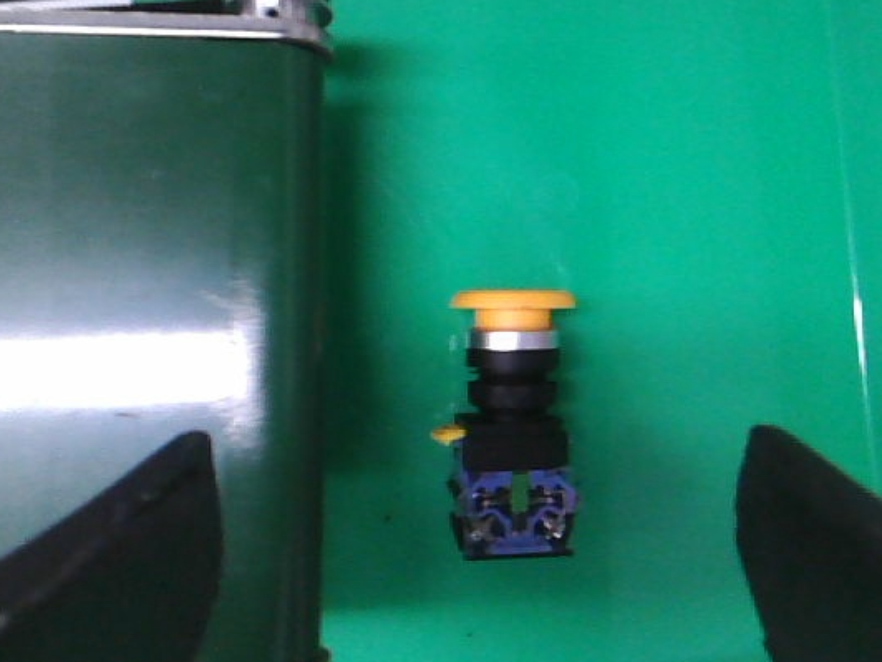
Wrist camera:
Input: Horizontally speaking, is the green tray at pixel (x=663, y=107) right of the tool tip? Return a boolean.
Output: True
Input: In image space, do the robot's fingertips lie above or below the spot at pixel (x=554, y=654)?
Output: Above
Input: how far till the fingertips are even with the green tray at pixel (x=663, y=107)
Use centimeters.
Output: Around 20.5 cm
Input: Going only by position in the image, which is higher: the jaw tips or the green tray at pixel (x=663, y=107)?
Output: The green tray at pixel (x=663, y=107)
